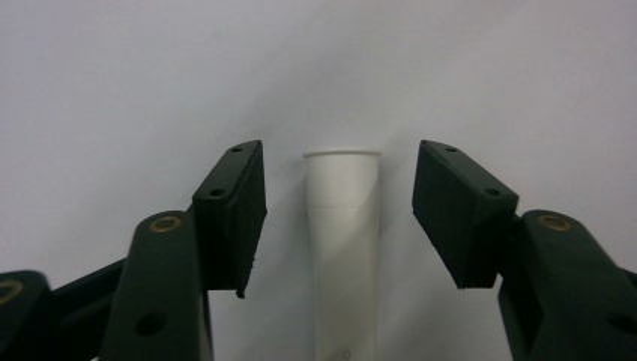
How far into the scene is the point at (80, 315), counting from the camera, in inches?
I'd say 2.5 inches.
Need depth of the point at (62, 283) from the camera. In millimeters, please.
Approximately 133 millimeters.
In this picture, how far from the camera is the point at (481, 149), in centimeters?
About 12.3 centimeters from the camera.
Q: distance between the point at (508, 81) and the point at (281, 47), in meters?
I'd say 0.090 meters.
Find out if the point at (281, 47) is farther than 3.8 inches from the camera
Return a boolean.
true
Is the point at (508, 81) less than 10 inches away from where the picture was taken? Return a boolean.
true
